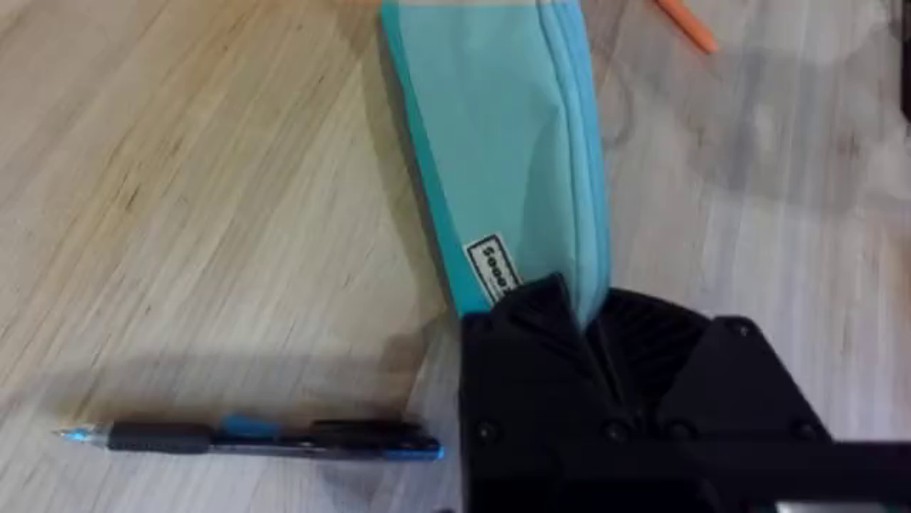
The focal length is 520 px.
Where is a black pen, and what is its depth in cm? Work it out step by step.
Pixel: (390, 441)
Endpoints: (57, 434), (437, 441)
Apparent span = √((437 - 57)² + (441 - 434)²) = 380 px
True span ≈ 14.7 cm
Depth = focal length × true span / apparent span = 520 × 14.7 / 380 = 20.1 cm
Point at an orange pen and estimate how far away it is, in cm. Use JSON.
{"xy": [698, 30], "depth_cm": 36.6}
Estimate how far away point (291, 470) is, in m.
0.215
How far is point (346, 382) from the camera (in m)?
0.232
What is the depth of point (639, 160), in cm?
32.4
